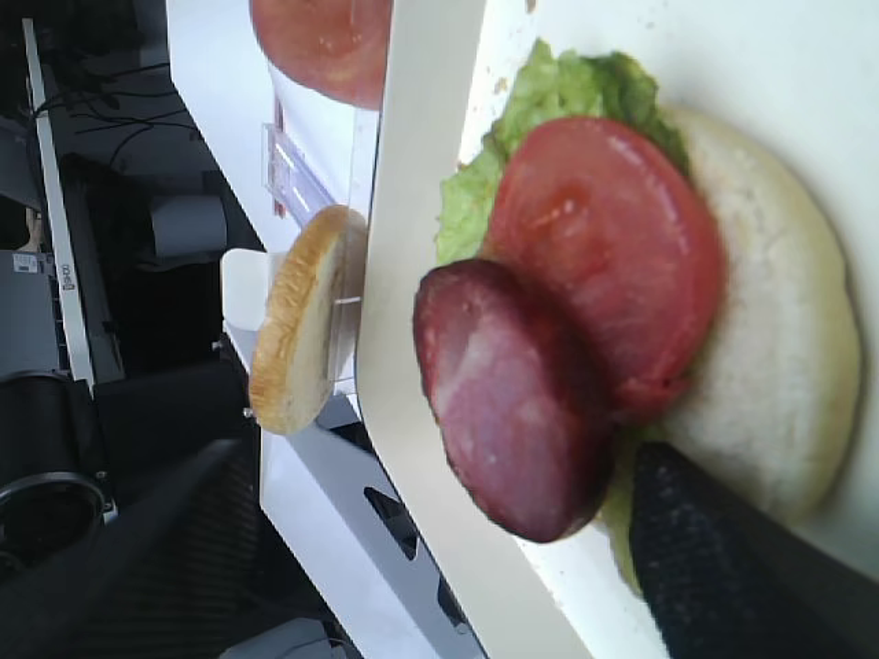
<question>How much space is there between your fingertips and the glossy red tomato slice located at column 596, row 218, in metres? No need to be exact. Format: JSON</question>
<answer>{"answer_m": 0.06}</answer>
